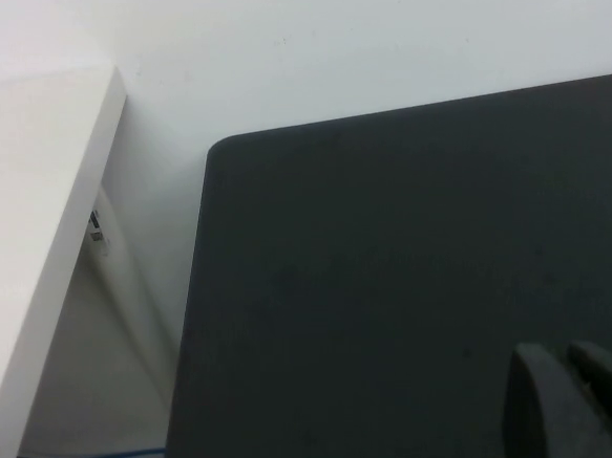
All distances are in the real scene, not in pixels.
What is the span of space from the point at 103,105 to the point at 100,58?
51 mm

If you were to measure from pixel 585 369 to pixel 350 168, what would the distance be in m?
0.486

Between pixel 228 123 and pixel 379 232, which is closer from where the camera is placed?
pixel 379 232

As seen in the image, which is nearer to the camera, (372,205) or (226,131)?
(372,205)

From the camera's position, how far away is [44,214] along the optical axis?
482 millimetres

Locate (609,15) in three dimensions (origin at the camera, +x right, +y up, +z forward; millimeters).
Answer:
(276, 195, 583)

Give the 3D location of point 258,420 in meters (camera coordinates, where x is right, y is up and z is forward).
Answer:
(-0.028, -0.116, 0.386)

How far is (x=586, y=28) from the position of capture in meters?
0.590

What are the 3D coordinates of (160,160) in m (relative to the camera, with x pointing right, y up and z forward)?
(-0.150, 0.070, 0.661)

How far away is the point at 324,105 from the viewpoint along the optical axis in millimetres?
629

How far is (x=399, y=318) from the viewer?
0.432 meters

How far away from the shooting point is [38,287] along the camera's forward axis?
1.424 ft

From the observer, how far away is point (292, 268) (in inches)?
19.01

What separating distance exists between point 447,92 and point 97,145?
1.088ft

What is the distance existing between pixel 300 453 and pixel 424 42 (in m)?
0.396

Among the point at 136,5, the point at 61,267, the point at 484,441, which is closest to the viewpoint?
the point at 484,441

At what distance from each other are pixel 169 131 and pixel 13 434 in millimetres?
340

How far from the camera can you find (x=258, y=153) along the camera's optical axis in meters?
0.619

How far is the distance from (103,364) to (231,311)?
383 mm

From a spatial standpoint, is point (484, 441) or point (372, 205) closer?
point (484, 441)

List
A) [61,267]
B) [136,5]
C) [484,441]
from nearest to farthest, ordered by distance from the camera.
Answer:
[484,441] < [61,267] < [136,5]

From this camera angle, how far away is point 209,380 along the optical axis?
1.354ft

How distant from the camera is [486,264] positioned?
1.519 feet
